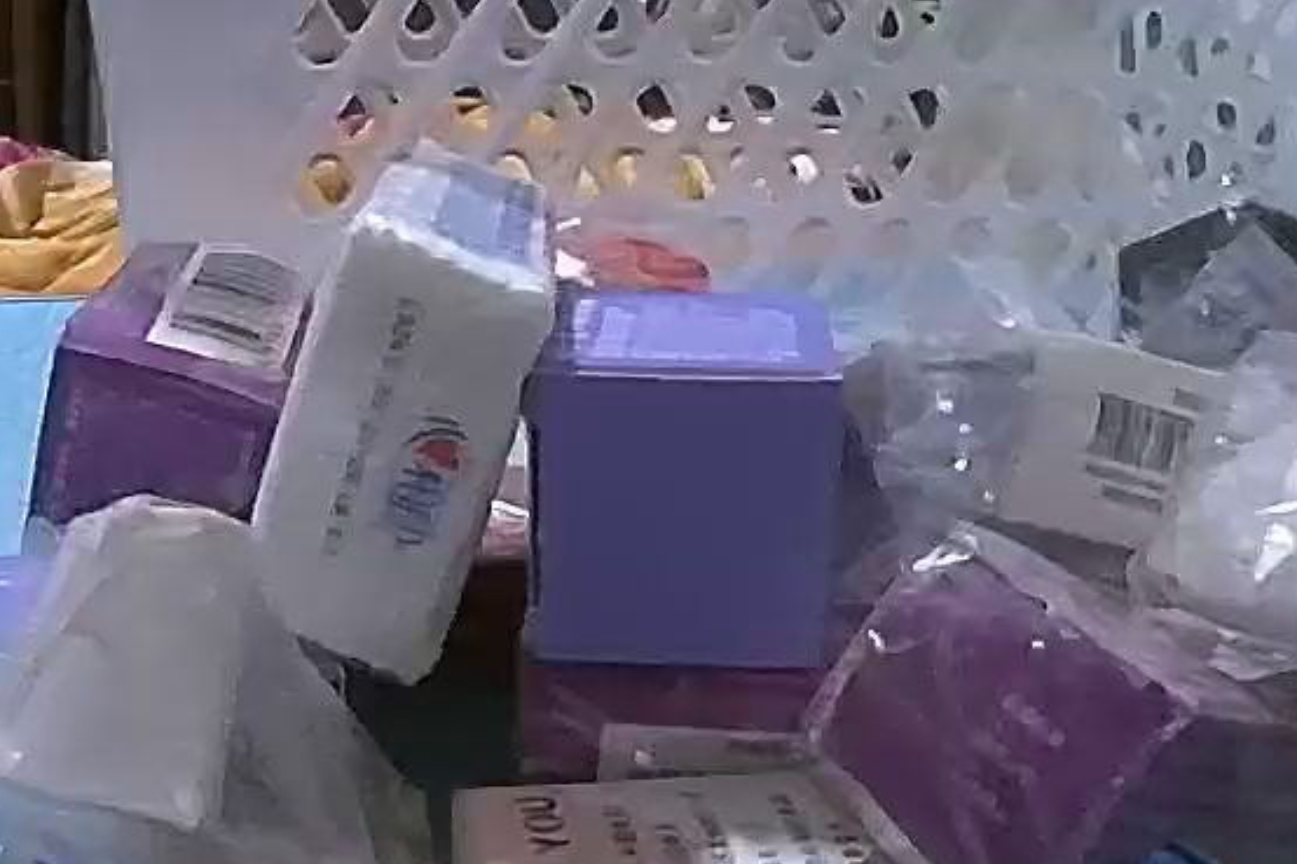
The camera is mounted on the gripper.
For my depth test, please say which of the white basket and the purple box located at x=684, y=415 is the farther object.
white basket
Hey, how wide's the purple box located at x=684, y=415, in inches? Just the number.
1.5
